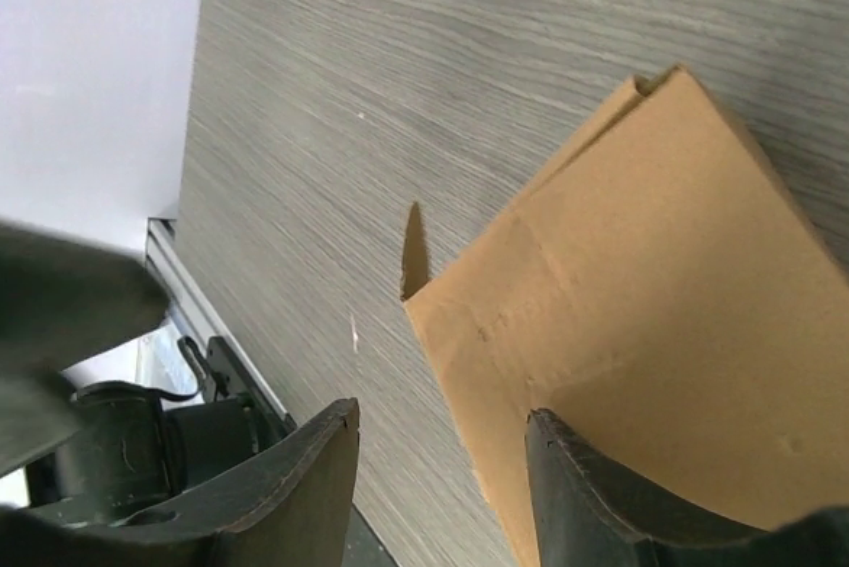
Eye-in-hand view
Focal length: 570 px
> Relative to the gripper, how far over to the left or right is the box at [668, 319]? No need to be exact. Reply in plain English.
For the box at [668, 319]: 5 cm to the right.
